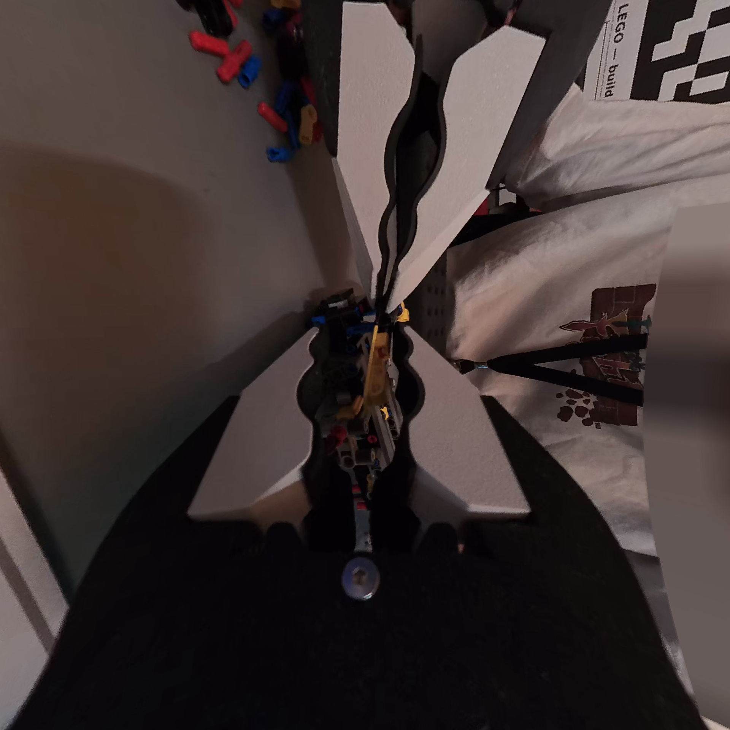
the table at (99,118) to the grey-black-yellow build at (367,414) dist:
13.2 centimetres
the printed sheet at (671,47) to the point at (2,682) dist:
88.0 centimetres
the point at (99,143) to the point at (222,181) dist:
4.1 centimetres
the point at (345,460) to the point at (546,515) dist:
9.7 centimetres
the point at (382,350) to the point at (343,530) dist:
11.4 centimetres
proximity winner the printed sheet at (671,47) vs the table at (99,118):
The table
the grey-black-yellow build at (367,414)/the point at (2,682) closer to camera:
The point at (2,682)
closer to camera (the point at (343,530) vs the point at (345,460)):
The point at (345,460)
